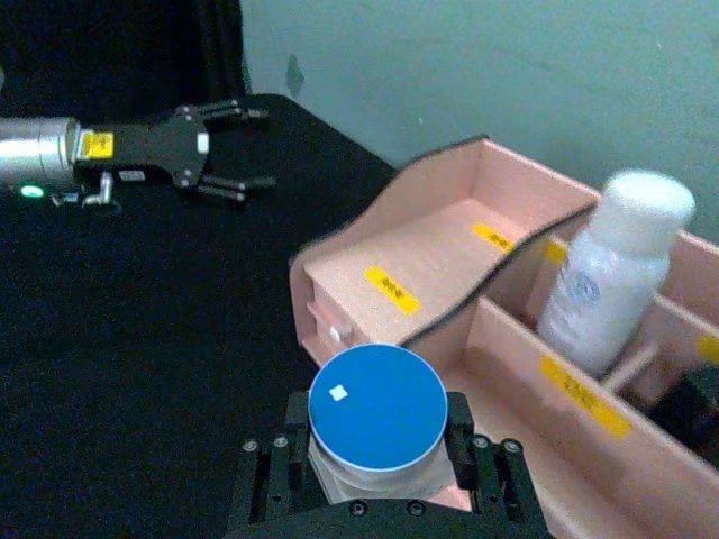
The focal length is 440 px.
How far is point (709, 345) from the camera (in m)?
0.218
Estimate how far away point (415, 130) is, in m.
0.563
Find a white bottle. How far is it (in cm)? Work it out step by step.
Location: (612, 272)
Endpoints: (563, 355), (667, 177)
Apparent size = √((667 - 563)² + (355 - 177)²) = 206 px
True size ≈ 10.2 cm
Distance from the camera = focal length · true size / apparent size = 440 · 10.2 / 206 = 21.8 cm
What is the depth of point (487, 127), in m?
0.462
